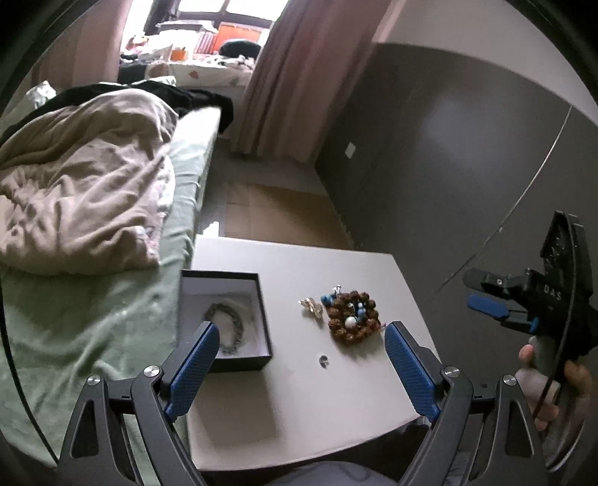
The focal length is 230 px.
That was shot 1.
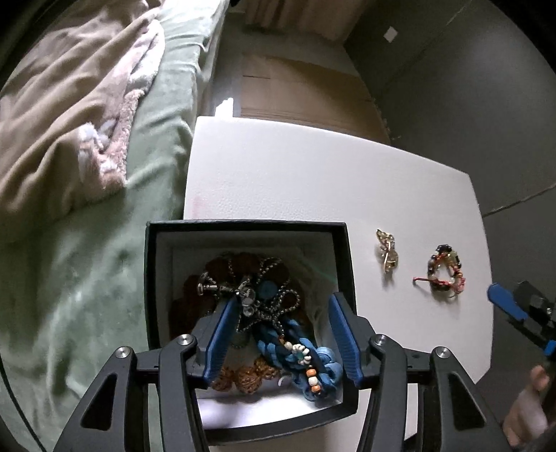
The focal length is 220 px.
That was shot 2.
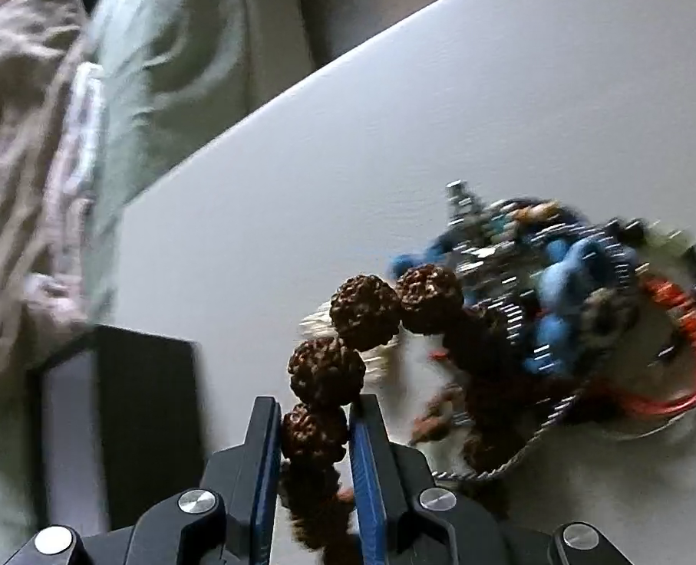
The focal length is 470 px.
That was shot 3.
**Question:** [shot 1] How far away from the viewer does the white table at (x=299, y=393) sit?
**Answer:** around 262 millimetres

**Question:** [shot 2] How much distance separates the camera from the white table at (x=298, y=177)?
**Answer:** around 186 millimetres

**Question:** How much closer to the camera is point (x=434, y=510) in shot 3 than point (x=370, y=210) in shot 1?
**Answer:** 1063 millimetres

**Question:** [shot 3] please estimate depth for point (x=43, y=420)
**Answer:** around 226 millimetres

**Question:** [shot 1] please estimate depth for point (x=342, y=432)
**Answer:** around 234 millimetres

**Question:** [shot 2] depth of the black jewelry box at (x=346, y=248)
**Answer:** around 115 millimetres

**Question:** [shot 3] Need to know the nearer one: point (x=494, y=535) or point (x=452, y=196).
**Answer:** point (x=494, y=535)

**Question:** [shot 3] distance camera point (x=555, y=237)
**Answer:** around 123 millimetres

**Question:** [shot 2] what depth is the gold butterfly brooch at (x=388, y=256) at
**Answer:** around 184 millimetres

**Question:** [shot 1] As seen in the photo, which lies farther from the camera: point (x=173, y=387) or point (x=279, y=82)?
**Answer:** point (x=279, y=82)

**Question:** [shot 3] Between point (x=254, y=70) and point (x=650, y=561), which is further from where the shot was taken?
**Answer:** point (x=254, y=70)

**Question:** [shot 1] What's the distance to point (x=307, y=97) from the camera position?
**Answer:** around 1270 millimetres

